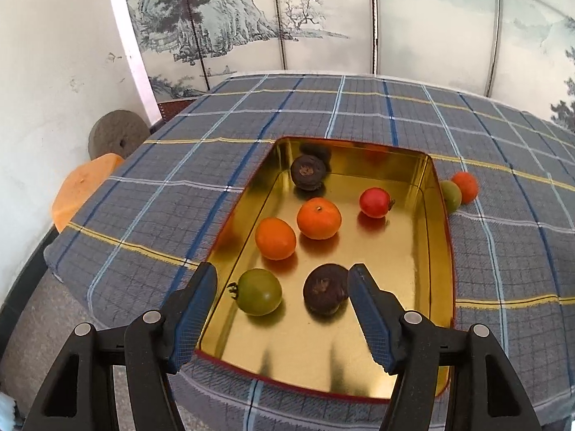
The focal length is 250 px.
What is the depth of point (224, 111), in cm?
48.2
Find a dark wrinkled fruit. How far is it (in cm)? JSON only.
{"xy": [326, 286], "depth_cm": 17.2}
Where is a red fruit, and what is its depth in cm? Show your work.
Pixel: (376, 201)
Opposite edges: (365, 214), (385, 190)
Size in the image = sqrt((385 - 365)^2 + (214 - 190)^2) = 31 px
True size: about 3.0 cm
Depth = focal length * true size / size in the image = 250 * 3.0 / 31 = 24.2 cm
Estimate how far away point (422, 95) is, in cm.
47.5
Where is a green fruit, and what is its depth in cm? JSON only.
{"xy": [258, 290], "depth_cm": 17.2}
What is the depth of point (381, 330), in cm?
7.2
